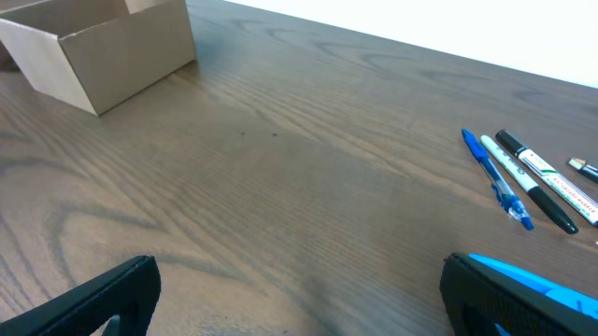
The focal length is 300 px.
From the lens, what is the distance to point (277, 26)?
614mm

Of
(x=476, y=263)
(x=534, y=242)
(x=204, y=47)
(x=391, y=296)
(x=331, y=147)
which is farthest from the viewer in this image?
(x=204, y=47)

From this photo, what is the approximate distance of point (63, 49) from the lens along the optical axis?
12.52 inches

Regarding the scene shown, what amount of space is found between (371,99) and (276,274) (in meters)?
0.287

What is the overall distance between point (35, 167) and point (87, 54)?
13.6 centimetres

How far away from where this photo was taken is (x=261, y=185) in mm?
305

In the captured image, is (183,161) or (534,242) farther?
(183,161)

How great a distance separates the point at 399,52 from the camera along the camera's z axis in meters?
0.538

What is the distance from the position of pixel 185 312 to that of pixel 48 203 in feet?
0.602

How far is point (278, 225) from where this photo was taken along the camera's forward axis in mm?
272

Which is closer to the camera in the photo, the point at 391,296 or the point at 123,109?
the point at 391,296

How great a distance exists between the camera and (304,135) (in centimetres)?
36.4

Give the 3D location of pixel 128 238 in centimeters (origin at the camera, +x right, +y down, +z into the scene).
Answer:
(-14.4, 6.2, 25.9)

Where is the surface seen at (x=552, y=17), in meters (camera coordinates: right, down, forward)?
(0.379, -0.221, 0.444)

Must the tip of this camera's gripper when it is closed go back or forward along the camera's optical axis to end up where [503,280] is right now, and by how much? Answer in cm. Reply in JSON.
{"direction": "back", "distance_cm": 2.0}

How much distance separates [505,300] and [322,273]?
7.21 inches

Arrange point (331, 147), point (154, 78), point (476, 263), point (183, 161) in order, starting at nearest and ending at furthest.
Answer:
point (476, 263) → point (183, 161) → point (331, 147) → point (154, 78)

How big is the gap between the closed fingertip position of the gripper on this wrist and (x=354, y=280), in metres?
0.159

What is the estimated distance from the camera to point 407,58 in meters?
0.523

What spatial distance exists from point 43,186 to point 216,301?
222mm

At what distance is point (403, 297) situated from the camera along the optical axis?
0.749 ft

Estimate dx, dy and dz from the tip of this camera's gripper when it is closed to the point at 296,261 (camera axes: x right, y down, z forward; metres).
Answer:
(0.001, 0.043, 0.153)

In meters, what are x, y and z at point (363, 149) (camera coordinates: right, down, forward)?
(0.078, -0.019, 0.348)

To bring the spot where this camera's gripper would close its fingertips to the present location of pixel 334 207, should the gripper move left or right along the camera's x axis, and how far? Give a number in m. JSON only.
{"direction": "right", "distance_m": 0.036}

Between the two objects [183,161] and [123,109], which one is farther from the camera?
[123,109]

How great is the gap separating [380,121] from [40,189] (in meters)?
0.380

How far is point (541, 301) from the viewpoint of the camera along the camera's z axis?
0.065 meters
